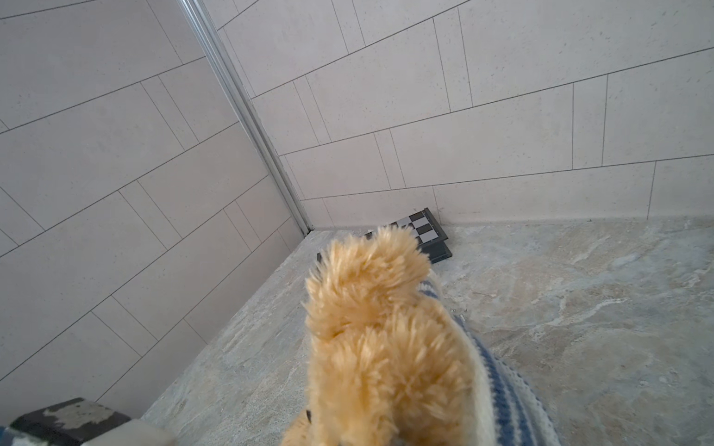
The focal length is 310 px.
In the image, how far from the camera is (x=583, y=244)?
0.460 metres

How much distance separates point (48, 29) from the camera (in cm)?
54.4

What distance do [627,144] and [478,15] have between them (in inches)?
10.59

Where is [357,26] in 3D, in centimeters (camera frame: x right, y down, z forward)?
(0.1, -30.2, 56.5)

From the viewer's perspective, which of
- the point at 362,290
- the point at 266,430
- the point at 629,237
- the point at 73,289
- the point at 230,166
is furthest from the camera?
the point at 230,166

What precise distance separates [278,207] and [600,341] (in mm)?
729

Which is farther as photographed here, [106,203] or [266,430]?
[106,203]

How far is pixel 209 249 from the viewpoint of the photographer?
70.9 cm

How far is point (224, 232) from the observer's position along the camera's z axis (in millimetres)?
736

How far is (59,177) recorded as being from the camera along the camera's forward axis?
1.744 feet

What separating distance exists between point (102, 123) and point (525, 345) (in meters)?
0.752

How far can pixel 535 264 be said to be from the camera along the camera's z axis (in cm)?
46.1

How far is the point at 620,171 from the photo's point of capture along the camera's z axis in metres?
0.470

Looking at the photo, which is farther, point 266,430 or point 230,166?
point 230,166

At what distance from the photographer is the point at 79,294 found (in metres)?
0.529

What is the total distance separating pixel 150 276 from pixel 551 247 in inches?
28.44

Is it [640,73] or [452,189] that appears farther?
[452,189]

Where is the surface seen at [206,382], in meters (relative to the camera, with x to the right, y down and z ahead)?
(-0.262, 0.261, 0.520)

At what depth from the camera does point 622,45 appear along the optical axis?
409mm

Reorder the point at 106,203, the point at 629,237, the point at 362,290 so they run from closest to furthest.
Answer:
the point at 362,290
the point at 629,237
the point at 106,203

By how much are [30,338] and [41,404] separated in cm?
10.1

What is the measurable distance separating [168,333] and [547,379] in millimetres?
673

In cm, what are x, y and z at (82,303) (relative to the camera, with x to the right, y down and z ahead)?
(-47.0, 13.0, 53.1)
